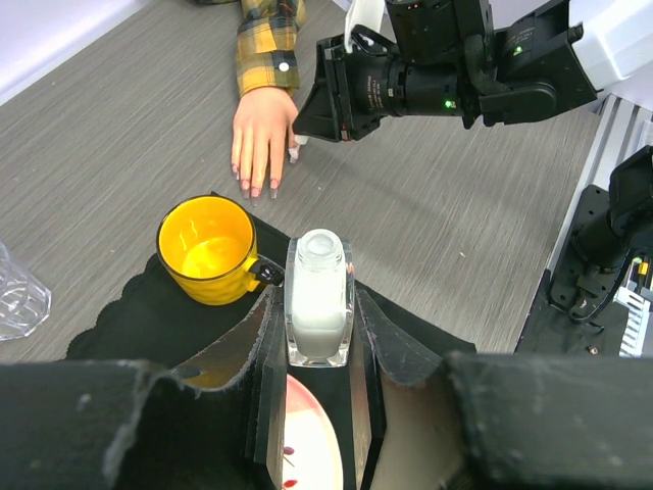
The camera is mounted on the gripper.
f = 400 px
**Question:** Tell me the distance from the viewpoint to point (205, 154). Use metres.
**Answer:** It's roughly 0.511 m from the lens.

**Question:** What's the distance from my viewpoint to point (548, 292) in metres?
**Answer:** Depth: 0.469 m.

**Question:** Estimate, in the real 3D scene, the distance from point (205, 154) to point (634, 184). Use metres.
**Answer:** 0.478 m or so.

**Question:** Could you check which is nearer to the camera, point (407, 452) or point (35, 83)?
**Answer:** Point (407, 452), by the look of it.

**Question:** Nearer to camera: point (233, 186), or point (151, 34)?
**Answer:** Should be point (233, 186).

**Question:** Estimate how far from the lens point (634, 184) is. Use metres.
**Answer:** The camera is 0.393 m from point (634, 184).

